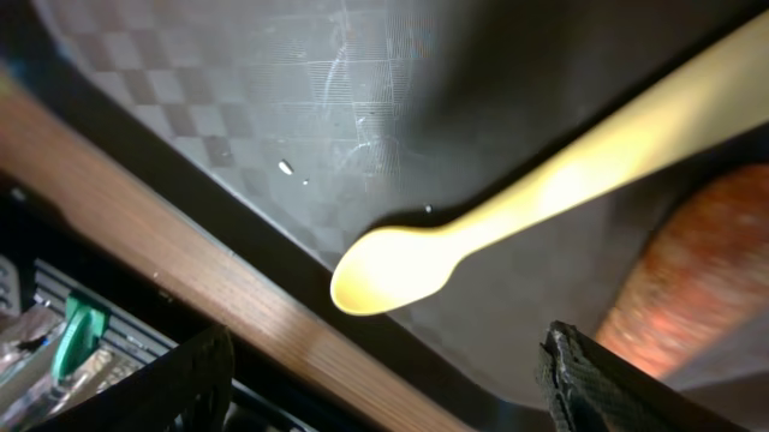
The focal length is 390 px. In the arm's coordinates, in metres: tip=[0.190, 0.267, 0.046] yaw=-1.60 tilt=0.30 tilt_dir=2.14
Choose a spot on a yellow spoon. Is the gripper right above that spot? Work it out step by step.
Yellow spoon: pixel (705, 103)
Where the gripper would land: (416, 240)
Offset right in the picture ~ 0.063 m
Offset up in the picture ~ 0.054 m
Picture right, in the arm's axes = (cos(yaw), sin(yaw)) = (cos(-1.60), sin(-1.60)) = (-0.029, -1.000)
Picture up, in the arm's axes = (-sin(yaw), cos(yaw)) = (1.000, -0.029)
Move = offset right * picture right + offset up * picture up = 0.063 * (-0.029, -1.000) + 0.054 * (1.000, -0.029) = (0.052, -0.065) m
New position = tip + move = (0.190, 0.267) + (0.052, -0.065) = (0.242, 0.202) m
Distance to move = sqrt(0.052**2 + (-0.065)**2) = 0.083 m
Lined up (within 0.02 m)? 0.083 >= 0.02, so no
